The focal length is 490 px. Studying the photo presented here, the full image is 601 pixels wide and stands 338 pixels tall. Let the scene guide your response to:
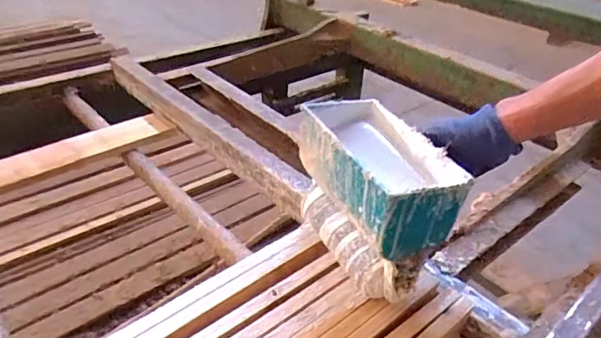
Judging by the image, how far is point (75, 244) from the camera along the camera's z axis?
5.705ft

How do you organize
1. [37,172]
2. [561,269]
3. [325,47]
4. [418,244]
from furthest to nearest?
[561,269] > [325,47] > [37,172] > [418,244]

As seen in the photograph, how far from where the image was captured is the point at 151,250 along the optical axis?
172.6cm

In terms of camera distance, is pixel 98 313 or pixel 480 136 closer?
pixel 480 136

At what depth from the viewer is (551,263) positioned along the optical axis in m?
2.115

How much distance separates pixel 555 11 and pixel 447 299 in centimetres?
63.5

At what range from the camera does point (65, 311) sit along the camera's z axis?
152.9 cm

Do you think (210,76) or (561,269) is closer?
(210,76)

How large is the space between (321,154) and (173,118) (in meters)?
0.515

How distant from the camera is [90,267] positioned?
1685mm

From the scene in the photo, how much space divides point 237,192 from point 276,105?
1.886 feet

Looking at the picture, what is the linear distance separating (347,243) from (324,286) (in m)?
0.057

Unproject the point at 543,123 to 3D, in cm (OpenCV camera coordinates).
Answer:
(24.7, -4.6, 48.9)

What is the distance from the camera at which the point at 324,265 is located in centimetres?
56.4

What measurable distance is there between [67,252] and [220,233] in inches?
48.45

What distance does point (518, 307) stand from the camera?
1368mm

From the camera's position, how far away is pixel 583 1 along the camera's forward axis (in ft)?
2.810

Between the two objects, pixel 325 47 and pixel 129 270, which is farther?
pixel 129 270

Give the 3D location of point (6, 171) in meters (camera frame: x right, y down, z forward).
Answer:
(-0.479, 0.004, 0.803)

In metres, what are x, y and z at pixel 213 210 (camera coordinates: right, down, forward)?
(-0.362, 0.175, 2.036)

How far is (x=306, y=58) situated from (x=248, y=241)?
791 mm

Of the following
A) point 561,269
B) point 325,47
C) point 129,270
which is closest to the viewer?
point 325,47

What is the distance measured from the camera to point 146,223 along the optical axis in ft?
6.049
